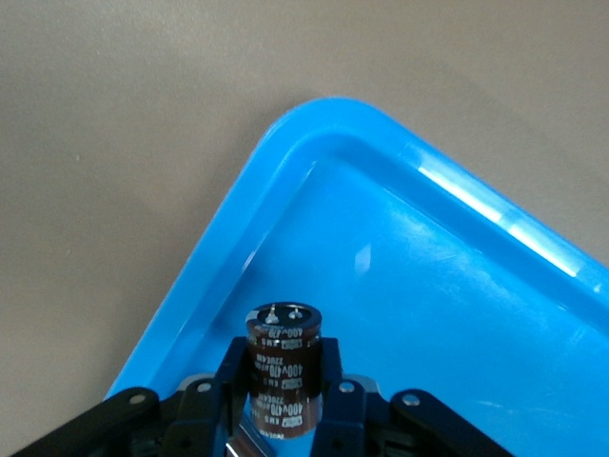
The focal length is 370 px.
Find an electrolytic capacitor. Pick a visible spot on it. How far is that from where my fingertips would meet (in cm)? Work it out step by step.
Where the fingertips would meet: pixel (284, 372), depth ~ 16.4 cm
Electrolytic capacitor: pixel (284, 366), depth ~ 13.3 cm
Forward = object depth - fingertip depth = 13.3 - 16.4 = -3.1 cm
Right of the fingertips ~ 0.2 cm
Down from the fingertips ~ -1.4 cm
Distance = sqrt(forward**2 + right**2 + down**2) = sqrt((-3.1)**2 + 0.2**2 + (-1.4)**2) = 3.4 cm
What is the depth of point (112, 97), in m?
0.180
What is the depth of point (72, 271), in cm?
19.6
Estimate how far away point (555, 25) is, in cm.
17.2
